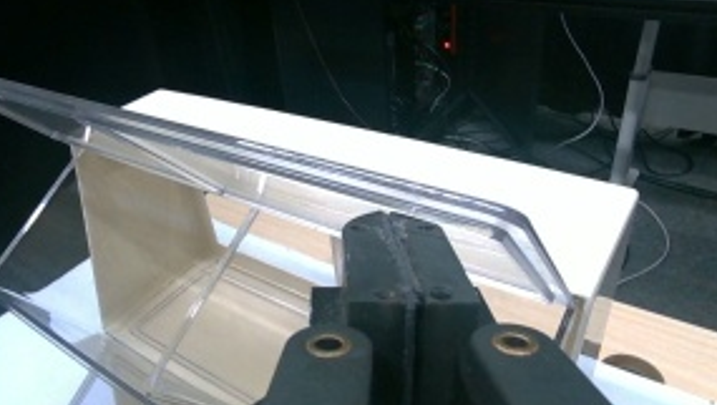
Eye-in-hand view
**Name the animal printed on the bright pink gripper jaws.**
No animal; the jaws are plain black.

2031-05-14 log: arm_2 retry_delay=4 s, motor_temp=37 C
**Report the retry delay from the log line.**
4 s

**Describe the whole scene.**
A dark gripper points towards a white container with a beige interior and a clear, angled lid or panel. It stands on a surface with white and light wood areas. The background is dark, with cables and a small red light.

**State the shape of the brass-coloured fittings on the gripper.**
Round, like rings.

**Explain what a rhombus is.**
A rhombus is a four-sided flat shape whose sides are all equal in length.

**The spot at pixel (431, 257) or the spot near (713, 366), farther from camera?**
The spot near (713, 366)

